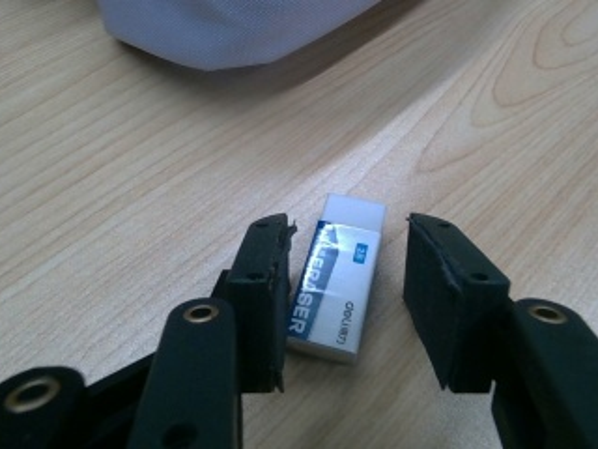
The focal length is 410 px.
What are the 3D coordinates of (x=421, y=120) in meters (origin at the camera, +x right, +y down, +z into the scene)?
(0.044, -0.037, 0.144)

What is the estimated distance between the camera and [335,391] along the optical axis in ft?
0.321

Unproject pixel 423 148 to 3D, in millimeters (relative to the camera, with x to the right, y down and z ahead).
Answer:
(42, -26, 137)

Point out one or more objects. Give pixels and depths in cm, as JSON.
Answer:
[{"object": "white eraser", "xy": [337, 275], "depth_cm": 10.4}]

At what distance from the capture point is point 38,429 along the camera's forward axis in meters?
0.050

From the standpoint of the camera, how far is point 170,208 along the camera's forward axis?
0.416ft

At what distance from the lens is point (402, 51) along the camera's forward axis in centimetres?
16.4

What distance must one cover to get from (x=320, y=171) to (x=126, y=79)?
8.8 cm

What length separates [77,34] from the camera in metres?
0.175

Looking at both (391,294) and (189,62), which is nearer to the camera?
(391,294)

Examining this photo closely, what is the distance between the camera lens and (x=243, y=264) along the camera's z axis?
0.076m

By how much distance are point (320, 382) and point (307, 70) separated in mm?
116

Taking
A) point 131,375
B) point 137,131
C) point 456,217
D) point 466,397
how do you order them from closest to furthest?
point 131,375 < point 466,397 < point 456,217 < point 137,131

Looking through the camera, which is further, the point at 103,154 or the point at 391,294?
the point at 103,154

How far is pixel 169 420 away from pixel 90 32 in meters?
0.181

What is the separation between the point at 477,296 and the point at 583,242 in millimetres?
74

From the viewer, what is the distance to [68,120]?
0.485ft

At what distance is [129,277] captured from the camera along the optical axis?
0.378 ft
